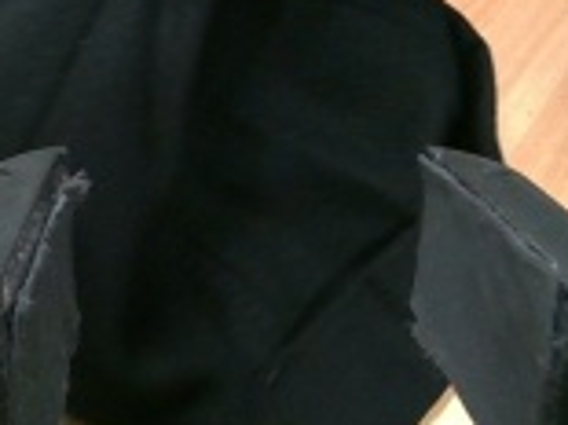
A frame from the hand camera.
Q: Distance between pixel column 12, row 320 and pixel column 401, row 214 please
A. 0.042m B. 0.157m C. 0.081m D. 0.304m
A: B.
Q: Camera distance of pixel column 481, row 86?
A. 0.248m B. 0.465m C. 0.132m D. 0.070m
A: A.
Q: In this picture, how far from the camera is pixel column 302, row 111?
A. 0.220m B. 0.116m
A: A.
